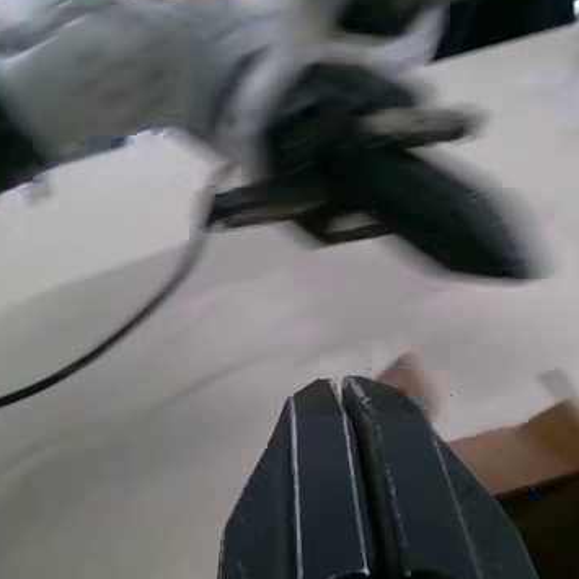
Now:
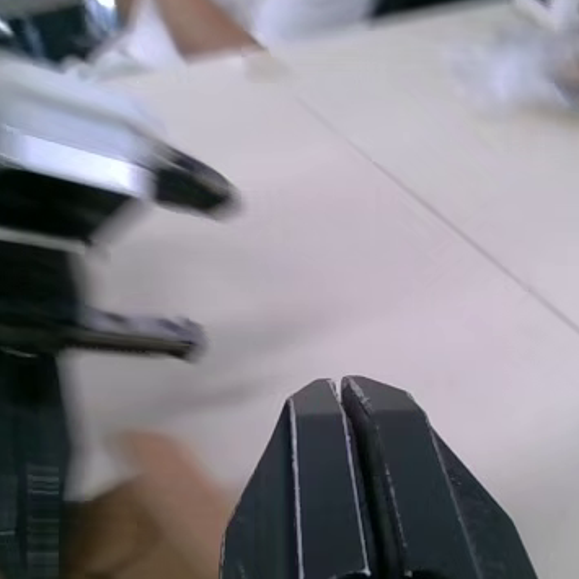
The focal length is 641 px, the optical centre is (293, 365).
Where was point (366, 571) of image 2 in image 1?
on the gripper
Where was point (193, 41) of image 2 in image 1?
hidden
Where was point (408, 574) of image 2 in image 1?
on the gripper
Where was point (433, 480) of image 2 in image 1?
on the gripper
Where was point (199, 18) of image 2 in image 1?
hidden
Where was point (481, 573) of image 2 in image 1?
on the gripper
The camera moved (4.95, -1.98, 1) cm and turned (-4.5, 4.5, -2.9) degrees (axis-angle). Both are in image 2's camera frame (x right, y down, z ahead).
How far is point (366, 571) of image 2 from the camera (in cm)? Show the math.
In image 1: it moves with the camera, so can't triangulate
Depth by eye ≈ 6.1 cm
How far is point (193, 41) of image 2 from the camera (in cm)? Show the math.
In image 1: hidden, so can't triangulate
Depth by eye ≈ 78.4 cm
